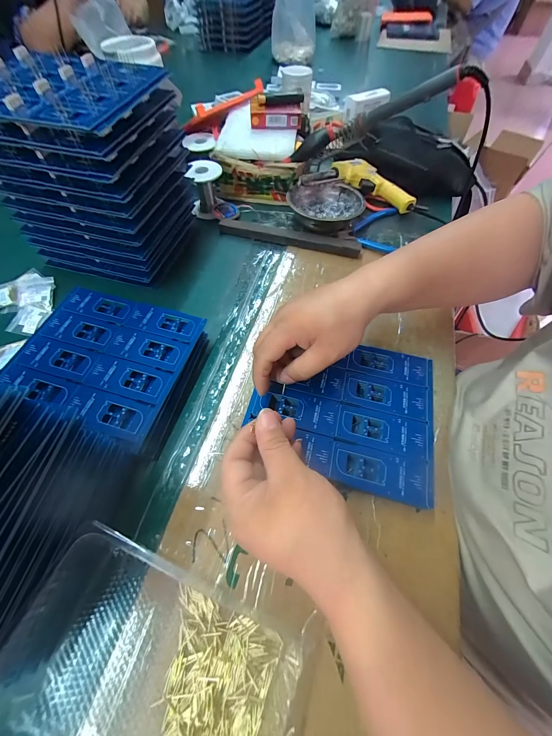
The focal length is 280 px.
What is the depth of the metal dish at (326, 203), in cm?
48.0
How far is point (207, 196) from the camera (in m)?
0.454
